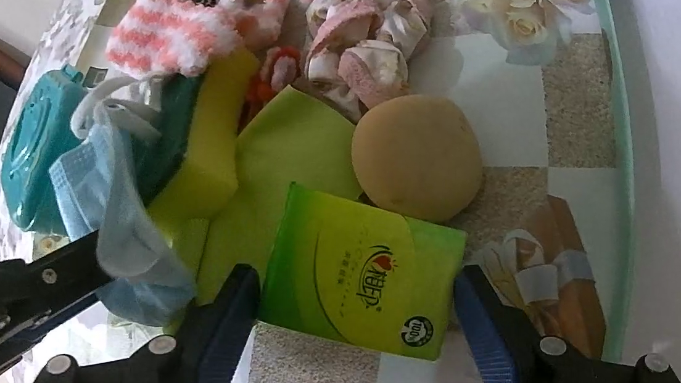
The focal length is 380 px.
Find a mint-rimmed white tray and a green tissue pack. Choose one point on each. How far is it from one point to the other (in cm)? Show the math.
Mint-rimmed white tray: at (609, 32), depth ≈ 11.6 cm
Green tissue pack: at (362, 269), depth ≈ 11.5 cm
Offset in the image plane ≈ 12.9 cm
Depth offset = 11.6 - 11.5 = 0.1 cm
Distance = sqrt(offset in the image plane^2 + depth offset^2) = sqrt(12.9^2 + 0.1^2) = 12.9 cm
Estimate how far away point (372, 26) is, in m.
0.161
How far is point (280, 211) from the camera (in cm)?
14.4
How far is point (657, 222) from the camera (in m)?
0.109
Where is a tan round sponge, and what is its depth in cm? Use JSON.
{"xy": [417, 158], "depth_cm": 13.1}
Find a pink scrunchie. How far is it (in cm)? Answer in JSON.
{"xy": [368, 44], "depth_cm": 15.6}
